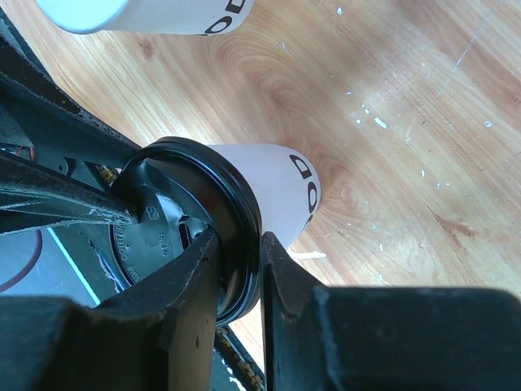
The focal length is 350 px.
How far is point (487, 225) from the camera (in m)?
0.192
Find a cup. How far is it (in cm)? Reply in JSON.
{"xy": [85, 16], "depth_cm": 15.6}
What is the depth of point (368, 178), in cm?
22.0
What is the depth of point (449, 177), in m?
0.197
